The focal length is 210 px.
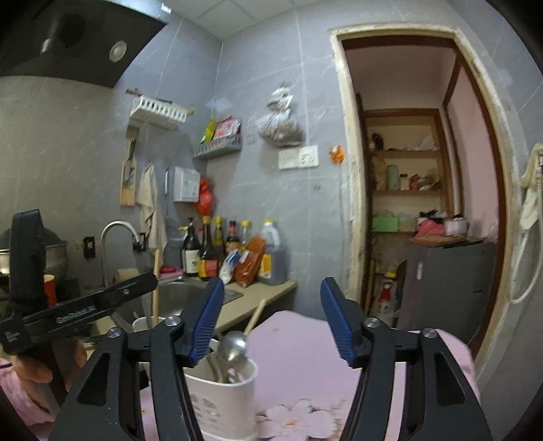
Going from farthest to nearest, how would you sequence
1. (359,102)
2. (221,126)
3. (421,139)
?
(421,139) → (359,102) → (221,126)

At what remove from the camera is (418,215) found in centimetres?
160.2

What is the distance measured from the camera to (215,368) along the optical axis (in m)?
0.187

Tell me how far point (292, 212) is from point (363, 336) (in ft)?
2.551

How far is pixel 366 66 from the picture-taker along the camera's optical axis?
129.8 cm

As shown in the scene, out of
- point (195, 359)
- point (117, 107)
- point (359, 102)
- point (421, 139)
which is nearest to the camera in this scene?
point (195, 359)

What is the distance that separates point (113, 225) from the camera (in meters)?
0.529

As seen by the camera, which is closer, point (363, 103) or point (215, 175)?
point (215, 175)

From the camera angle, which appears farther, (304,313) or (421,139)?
(421,139)

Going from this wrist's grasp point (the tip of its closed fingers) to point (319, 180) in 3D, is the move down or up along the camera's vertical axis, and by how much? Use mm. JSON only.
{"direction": "up", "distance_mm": 214}

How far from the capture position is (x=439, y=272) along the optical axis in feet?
2.614

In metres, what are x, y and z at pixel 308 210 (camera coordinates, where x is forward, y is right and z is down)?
(0.801, 0.152, -0.063)

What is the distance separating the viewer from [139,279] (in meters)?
0.160

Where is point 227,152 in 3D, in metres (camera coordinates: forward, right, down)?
(0.972, -0.209, -0.366)

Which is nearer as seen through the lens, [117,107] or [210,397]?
[210,397]

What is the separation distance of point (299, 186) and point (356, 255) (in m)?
0.346

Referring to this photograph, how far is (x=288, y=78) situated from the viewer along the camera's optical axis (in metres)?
0.812

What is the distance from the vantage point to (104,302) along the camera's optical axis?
0.109 m

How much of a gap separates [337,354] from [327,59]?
1.093 metres

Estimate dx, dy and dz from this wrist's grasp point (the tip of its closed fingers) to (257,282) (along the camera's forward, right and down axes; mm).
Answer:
(691, -51, 187)

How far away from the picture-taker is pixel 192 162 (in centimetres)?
100.2

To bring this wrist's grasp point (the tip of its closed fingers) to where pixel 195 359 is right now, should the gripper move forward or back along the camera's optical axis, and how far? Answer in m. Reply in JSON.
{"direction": "back", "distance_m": 0.067}

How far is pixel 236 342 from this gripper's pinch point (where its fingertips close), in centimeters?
10.9

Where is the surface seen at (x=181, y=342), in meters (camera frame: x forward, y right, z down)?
(0.065, -0.033, 0.044)

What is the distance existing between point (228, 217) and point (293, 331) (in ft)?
2.291

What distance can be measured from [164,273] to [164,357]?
2.906 feet

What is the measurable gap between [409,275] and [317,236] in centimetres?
88.5
